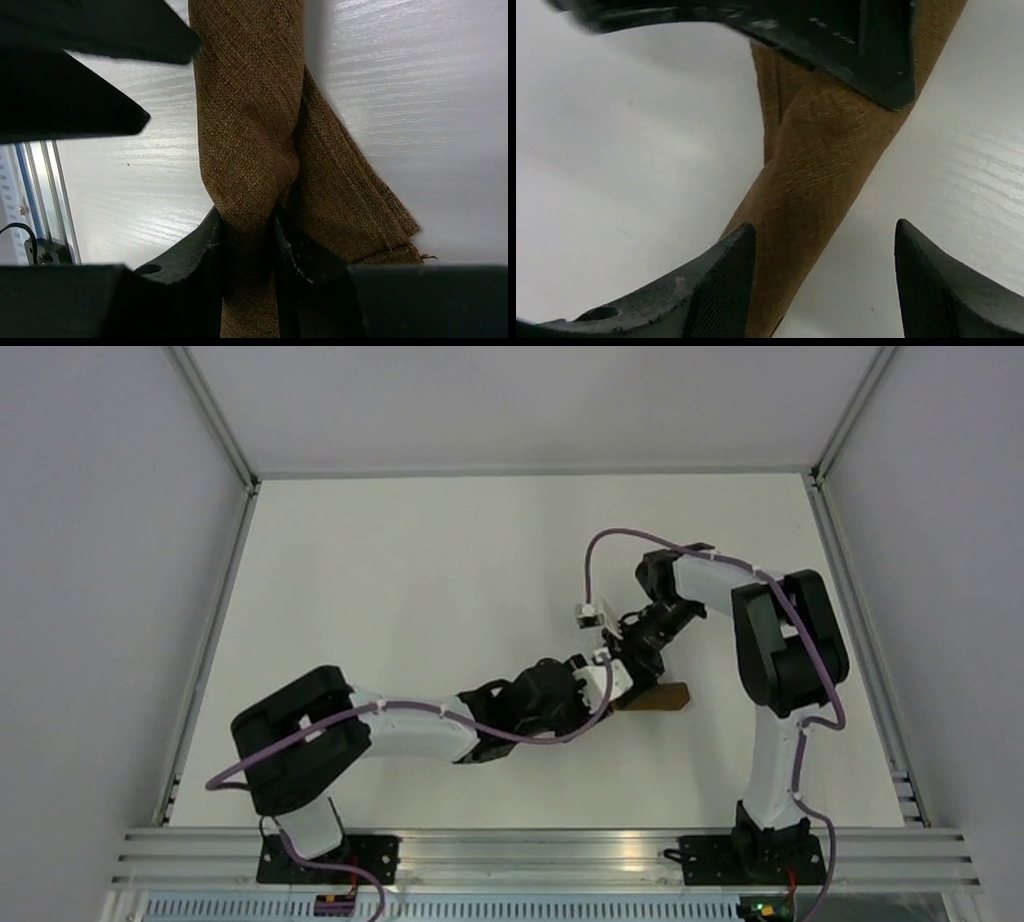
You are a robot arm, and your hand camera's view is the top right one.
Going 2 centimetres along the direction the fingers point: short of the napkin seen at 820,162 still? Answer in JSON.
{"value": true}
